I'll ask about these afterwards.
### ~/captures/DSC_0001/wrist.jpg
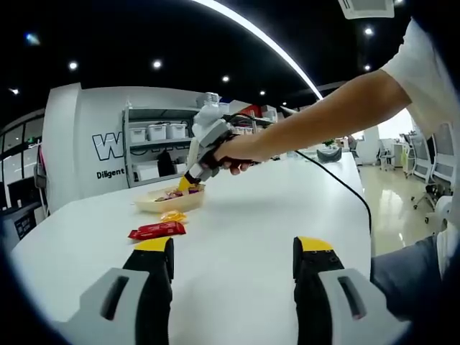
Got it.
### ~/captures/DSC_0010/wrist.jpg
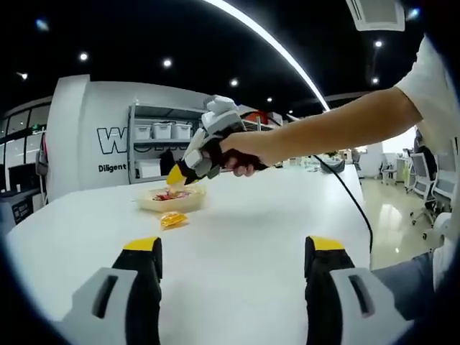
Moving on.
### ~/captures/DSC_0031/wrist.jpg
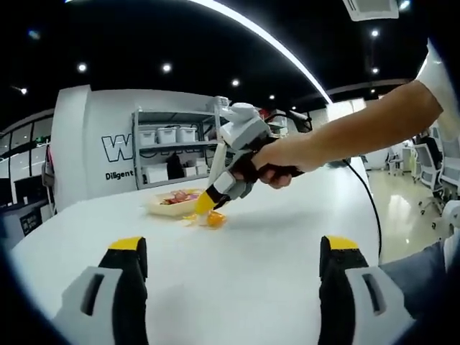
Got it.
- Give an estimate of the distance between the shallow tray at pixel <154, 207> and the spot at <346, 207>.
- 42.1 centimetres
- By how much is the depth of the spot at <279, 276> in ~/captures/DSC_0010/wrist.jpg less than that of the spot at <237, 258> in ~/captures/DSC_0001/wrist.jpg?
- 3.2 centimetres
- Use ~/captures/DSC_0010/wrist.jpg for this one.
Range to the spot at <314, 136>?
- 21.0 centimetres
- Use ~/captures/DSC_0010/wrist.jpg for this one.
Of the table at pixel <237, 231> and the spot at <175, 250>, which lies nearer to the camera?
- The spot at <175, 250>
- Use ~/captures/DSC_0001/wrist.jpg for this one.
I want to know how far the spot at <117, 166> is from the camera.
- 201.1 centimetres
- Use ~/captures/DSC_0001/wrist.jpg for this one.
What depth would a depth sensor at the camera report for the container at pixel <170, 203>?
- 31.0 centimetres
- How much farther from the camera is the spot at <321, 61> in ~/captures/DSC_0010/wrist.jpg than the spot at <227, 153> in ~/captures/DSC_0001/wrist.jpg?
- 193.6 centimetres
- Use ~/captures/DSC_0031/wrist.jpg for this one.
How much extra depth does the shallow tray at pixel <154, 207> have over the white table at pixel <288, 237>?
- 14.4 centimetres
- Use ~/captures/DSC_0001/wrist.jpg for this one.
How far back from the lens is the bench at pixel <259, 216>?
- 25.7 centimetres
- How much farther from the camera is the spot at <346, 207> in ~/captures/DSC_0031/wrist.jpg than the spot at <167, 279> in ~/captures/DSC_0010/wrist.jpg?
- 11.3 centimetres
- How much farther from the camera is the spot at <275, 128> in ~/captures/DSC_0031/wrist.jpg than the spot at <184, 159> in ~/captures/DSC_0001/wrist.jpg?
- 155.7 centimetres
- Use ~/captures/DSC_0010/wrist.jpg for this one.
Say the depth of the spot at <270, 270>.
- 12.7 centimetres
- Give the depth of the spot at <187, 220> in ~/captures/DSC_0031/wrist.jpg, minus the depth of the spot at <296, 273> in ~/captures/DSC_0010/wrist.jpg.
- 19.0 centimetres
